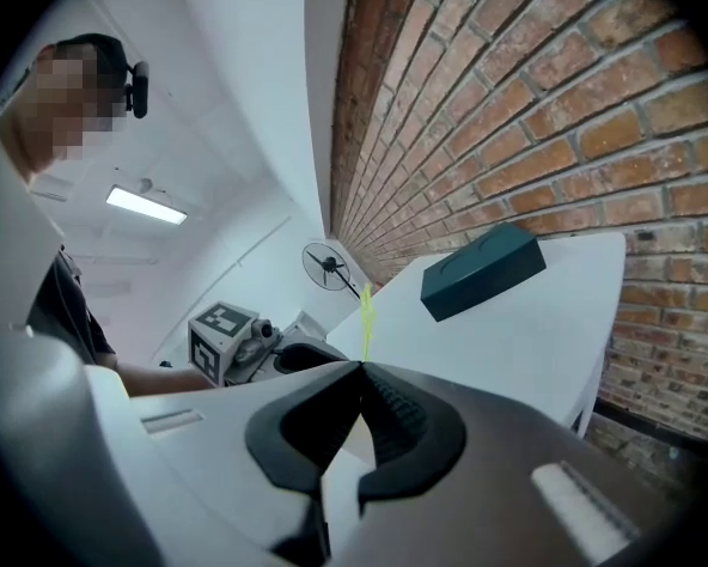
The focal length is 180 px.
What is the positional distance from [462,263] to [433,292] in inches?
3.63

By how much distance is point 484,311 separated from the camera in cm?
28.1

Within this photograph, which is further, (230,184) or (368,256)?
(230,184)

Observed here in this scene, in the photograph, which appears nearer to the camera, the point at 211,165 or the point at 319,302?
the point at 211,165

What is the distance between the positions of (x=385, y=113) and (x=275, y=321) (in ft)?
10.834

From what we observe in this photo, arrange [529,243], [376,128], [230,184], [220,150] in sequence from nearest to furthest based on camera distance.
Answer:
[529,243]
[376,128]
[220,150]
[230,184]

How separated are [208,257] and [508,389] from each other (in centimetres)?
395.0

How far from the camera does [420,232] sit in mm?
714

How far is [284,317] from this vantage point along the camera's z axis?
3.102m

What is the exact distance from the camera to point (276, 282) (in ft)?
9.921

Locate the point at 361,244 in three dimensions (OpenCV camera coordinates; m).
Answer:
(0.077, -0.389, 1.770)

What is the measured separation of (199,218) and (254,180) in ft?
4.074

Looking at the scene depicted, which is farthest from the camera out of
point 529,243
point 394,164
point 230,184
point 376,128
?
point 230,184

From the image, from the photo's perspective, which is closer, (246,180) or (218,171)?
(218,171)

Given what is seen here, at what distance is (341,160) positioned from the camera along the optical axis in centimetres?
83.4

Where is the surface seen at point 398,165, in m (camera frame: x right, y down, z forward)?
(0.149, -0.398, 0.529)

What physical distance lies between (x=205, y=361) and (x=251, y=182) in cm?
364.5

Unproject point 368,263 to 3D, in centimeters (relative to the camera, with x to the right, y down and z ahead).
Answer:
(17.8, -23.5, 212.8)

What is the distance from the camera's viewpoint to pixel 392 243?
1062 millimetres

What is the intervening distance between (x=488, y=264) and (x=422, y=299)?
0.465 ft

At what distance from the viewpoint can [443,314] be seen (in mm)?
348

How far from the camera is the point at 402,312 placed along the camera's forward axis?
0.527m

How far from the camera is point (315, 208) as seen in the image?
166.9 cm
